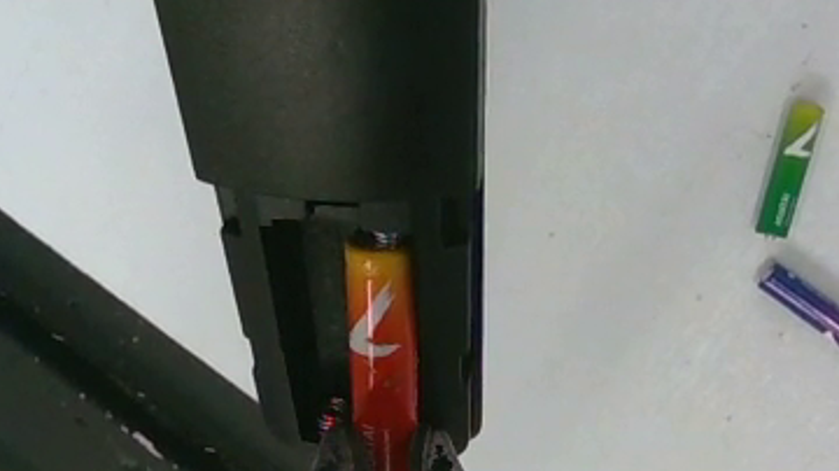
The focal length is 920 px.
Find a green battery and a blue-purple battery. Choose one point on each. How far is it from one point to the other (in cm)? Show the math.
Green battery: pixel (802, 117), depth ≈ 28.8 cm
Blue-purple battery: pixel (781, 285), depth ≈ 29.8 cm
Gap across the image ≈ 5.3 cm
Depth gap = 29.8 − 28.8 = 1.0 cm
Straight-line distance = √(gap across the image² + depth gap²) = √(5.3² + 1.0²) = 5.4 cm
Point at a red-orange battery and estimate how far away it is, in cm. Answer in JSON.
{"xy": [378, 269], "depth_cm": 13.0}
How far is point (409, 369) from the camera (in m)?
0.14
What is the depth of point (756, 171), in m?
0.30
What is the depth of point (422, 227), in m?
0.13
